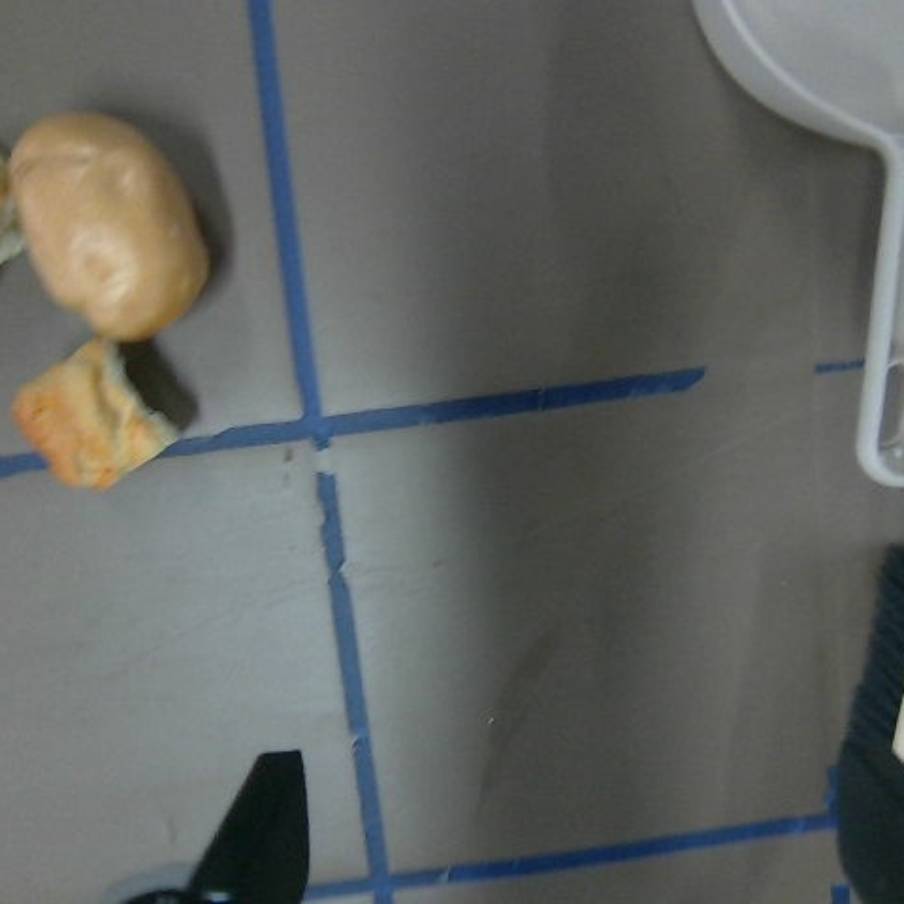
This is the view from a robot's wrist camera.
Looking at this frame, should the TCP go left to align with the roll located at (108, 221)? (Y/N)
Y.
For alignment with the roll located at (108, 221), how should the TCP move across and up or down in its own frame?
0.167 m to the left; 0.128 m up.
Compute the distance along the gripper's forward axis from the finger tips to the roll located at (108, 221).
Roughly 0.196 m.
